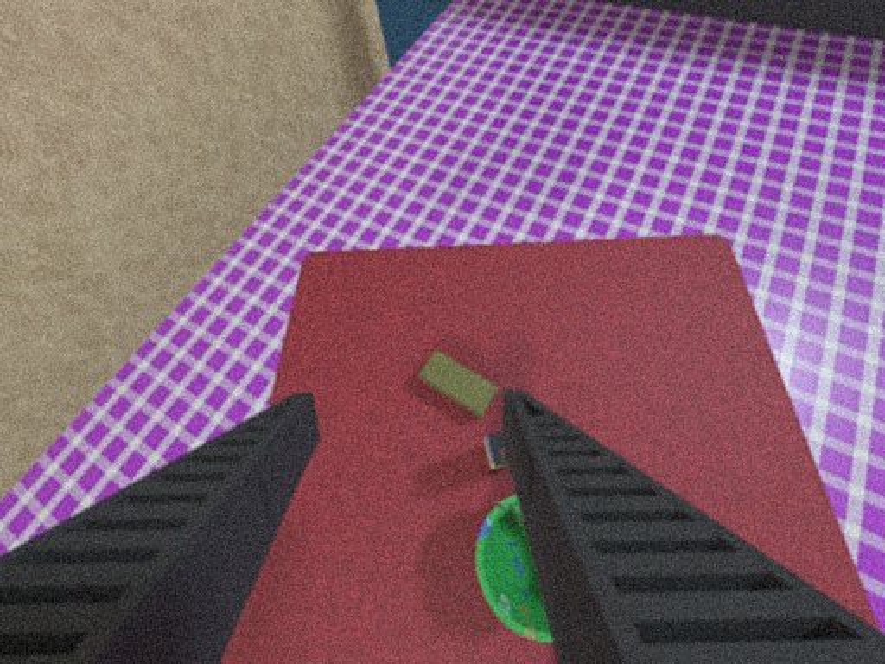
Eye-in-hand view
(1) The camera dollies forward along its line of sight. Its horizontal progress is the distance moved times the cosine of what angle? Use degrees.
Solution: 66 degrees
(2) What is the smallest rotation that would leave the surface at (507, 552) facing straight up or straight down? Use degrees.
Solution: 0 degrees
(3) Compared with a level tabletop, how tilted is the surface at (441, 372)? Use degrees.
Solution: 0 degrees
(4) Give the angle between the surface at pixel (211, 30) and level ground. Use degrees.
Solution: 90 degrees
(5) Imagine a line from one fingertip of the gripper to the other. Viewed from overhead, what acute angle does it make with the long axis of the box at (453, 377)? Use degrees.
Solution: 34 degrees
